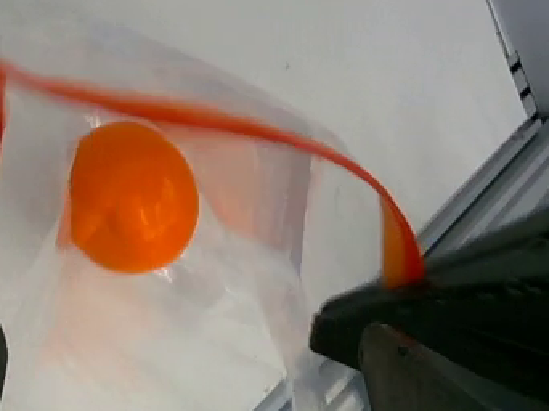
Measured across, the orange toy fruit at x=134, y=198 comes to 7 centimeters.
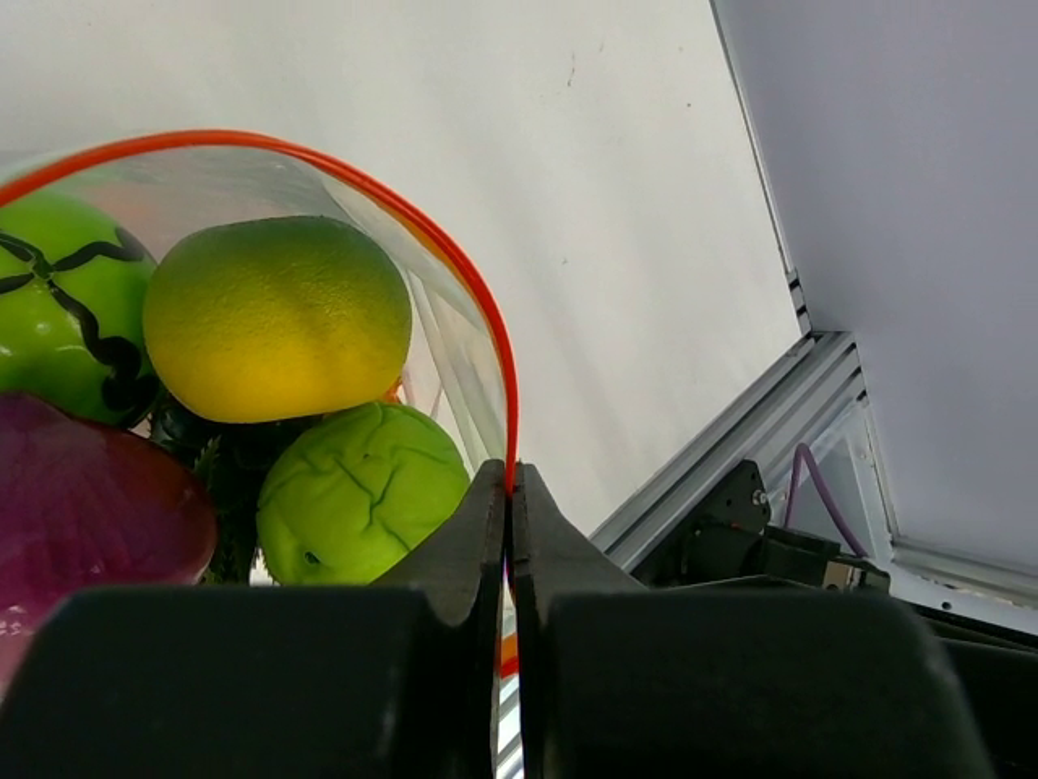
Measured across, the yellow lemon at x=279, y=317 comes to 7 centimeters.
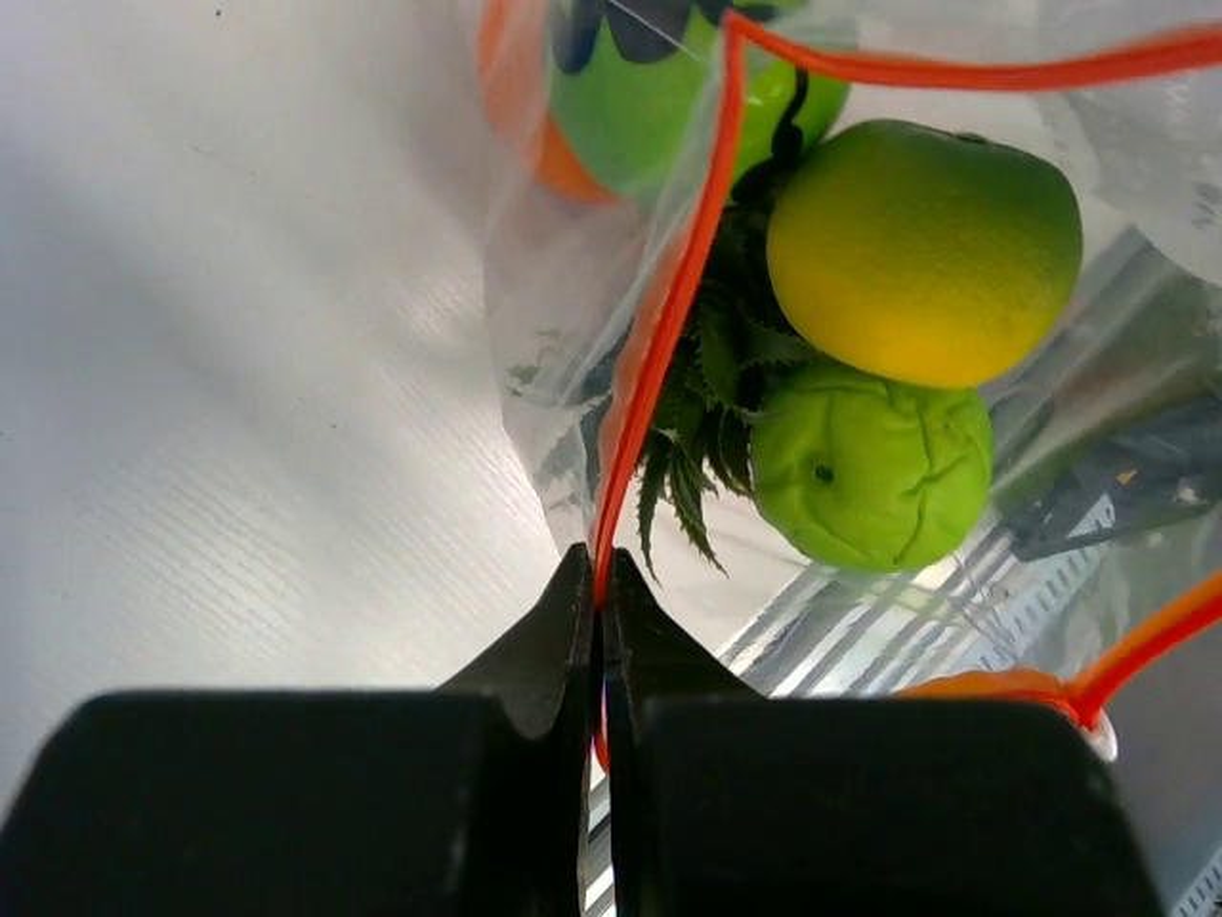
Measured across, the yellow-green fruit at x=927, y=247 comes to 7 centimeters.
